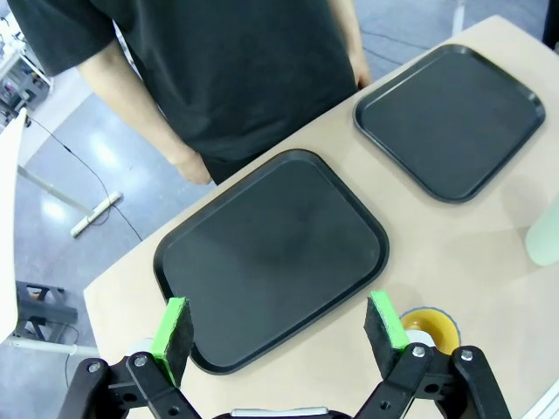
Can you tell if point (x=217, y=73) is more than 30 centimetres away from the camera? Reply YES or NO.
YES
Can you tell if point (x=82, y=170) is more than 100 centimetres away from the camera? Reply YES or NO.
YES
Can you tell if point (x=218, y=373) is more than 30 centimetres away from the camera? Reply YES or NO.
YES
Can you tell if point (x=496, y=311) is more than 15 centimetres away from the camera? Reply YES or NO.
YES
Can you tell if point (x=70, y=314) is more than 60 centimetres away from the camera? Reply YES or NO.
YES
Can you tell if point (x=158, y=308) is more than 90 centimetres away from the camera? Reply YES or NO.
NO
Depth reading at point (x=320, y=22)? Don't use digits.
forty-five centimetres
